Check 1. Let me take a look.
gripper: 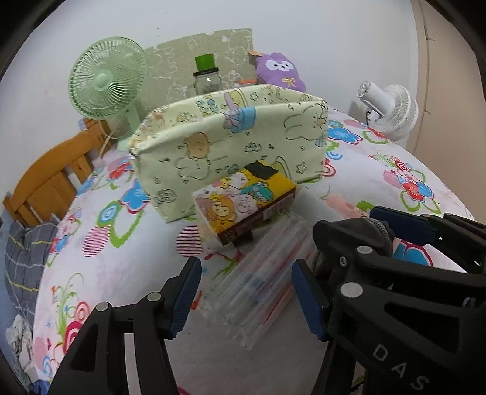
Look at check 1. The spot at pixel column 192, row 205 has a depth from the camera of 184 mm.
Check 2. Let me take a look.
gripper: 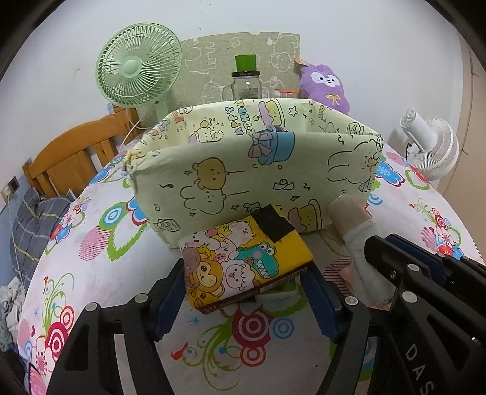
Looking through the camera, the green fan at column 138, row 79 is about 272 mm away.
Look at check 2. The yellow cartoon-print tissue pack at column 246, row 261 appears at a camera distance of 103 mm.
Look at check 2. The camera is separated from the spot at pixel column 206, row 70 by 450 mm.
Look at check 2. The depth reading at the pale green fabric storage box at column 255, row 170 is 117 mm.
